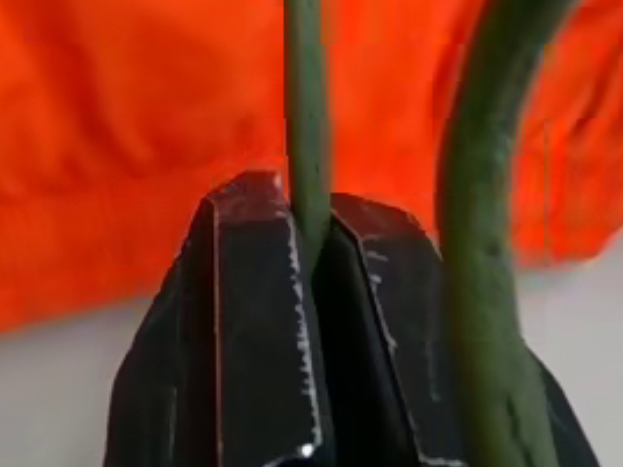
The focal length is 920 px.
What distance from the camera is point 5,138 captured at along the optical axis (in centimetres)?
14.3

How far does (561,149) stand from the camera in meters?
0.183

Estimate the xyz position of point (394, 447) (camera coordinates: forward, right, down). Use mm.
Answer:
(62, 5, 14)

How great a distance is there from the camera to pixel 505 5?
57 millimetres

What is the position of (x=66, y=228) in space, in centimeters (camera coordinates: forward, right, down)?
(14.9, -4.0, -0.1)

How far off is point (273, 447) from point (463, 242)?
0.059 feet

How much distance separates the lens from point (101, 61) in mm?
144

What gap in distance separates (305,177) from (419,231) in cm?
1.2

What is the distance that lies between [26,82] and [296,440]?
0.335 ft

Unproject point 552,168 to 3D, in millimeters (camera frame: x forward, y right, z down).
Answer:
(185, 47, -13)

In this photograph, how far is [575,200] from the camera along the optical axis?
0.190m

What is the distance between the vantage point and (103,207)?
0.490ft

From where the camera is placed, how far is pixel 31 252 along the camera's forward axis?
148 millimetres

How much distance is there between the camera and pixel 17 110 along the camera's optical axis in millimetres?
143

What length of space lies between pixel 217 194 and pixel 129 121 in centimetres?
7.0

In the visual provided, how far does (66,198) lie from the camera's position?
0.149 m

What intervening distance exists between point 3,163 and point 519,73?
4.22 inches
